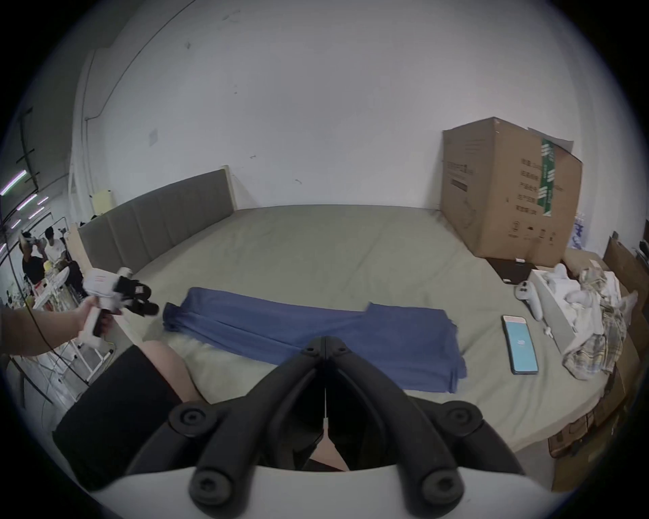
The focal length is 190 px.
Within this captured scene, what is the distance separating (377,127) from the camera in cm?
92.6

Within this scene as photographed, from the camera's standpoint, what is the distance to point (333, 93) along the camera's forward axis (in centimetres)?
86.7

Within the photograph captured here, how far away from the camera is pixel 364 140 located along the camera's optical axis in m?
0.989

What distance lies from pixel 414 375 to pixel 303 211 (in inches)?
40.88

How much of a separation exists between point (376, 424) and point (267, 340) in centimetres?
35.2

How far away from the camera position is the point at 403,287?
471 millimetres

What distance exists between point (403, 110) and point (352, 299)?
3.604 ft

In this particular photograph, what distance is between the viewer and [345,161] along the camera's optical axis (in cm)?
108.6

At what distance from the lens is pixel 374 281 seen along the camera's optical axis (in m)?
0.505

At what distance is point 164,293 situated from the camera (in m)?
0.519

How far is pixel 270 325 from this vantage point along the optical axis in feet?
1.280

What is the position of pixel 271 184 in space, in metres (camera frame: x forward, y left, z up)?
(1.285, 0.378, 0.545)

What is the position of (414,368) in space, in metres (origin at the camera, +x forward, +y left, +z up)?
(0.273, -0.155, -0.186)

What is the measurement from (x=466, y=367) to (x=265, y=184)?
4.792 feet

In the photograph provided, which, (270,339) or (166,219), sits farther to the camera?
(166,219)

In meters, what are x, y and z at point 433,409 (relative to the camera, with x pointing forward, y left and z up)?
(0.048, -0.040, -0.055)

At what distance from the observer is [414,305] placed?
41.1cm

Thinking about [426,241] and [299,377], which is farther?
[426,241]

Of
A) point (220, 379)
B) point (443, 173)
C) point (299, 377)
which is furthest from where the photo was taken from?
point (443, 173)

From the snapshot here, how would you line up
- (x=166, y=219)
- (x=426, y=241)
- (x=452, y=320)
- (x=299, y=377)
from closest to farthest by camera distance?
(x=299, y=377) → (x=452, y=320) → (x=426, y=241) → (x=166, y=219)

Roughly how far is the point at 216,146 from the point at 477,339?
1.846 meters

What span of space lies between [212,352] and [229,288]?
0.754ft

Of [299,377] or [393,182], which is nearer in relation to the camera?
[299,377]
